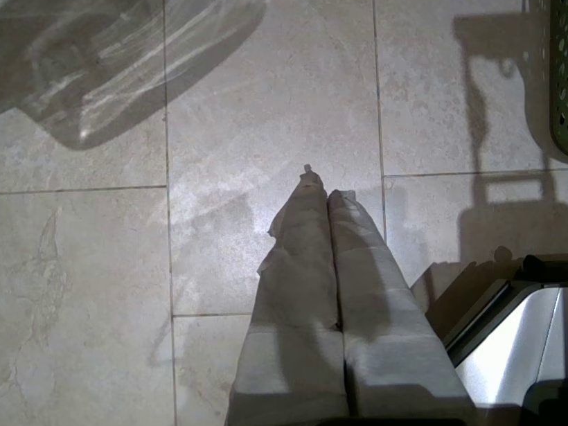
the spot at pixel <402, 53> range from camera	67 cm.
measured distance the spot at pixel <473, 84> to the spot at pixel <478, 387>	44 cm.
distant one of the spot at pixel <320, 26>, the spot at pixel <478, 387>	The spot at pixel <320, 26>.
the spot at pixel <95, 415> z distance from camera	66 cm.
